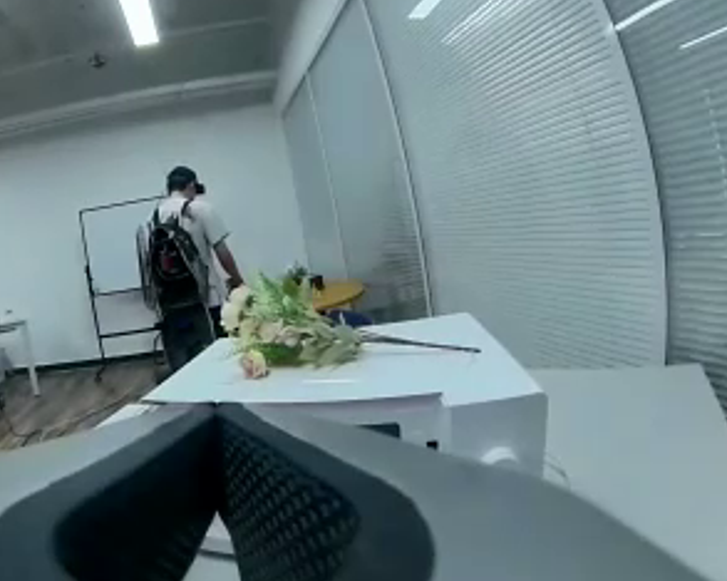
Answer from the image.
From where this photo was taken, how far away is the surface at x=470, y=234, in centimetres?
The surface at x=470, y=234 lies at roughly 145.8 cm from the camera.

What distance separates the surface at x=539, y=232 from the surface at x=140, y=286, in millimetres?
Straight-line distance, the surface at x=539, y=232 to the surface at x=140, y=286: 3301 mm.

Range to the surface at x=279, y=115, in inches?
In camera coordinates, the surface at x=279, y=115 has a depth of 139.3 in.

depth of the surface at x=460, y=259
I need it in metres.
The camera sees the surface at x=460, y=259 at a depth of 1.565 m.

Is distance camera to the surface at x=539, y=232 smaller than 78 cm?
no

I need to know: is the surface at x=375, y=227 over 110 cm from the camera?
yes

